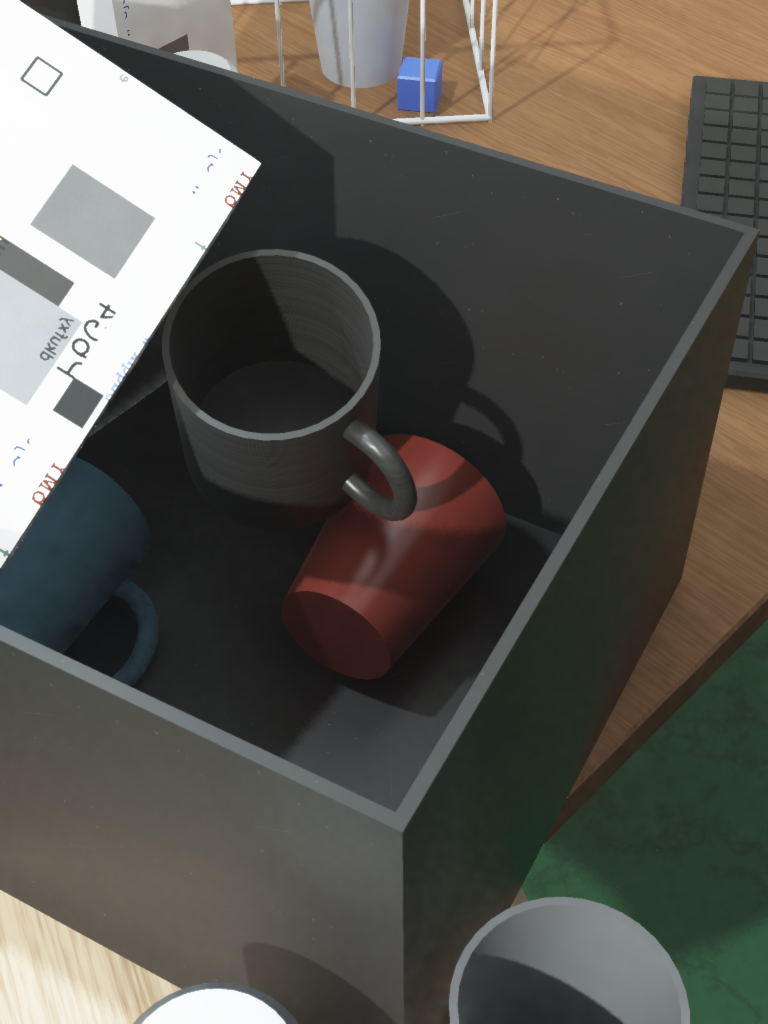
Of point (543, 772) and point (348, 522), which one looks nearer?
point (543, 772)

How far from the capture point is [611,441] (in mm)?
691

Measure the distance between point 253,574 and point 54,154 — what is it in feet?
0.830

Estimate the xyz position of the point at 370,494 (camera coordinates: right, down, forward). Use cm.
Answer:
(-0.6, -0.8, 65.2)

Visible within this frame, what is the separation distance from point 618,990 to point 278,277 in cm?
32.4

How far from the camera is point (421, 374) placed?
2.376 ft

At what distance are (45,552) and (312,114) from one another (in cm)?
22.7

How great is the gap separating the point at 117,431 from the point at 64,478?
14.1 cm

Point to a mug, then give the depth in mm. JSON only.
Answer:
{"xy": [280, 376], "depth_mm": 700}

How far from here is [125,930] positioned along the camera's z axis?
58.5 cm

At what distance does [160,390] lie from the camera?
83.1 centimetres

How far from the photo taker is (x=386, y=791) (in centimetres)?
65.8

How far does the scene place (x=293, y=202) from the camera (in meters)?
0.686

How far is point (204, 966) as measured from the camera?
56.7 cm

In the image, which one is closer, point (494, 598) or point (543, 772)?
point (543, 772)

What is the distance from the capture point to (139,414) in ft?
2.687

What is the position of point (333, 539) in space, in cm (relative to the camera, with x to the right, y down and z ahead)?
(-2.3, 1.3, 66.7)

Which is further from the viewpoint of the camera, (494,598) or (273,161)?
(494,598)
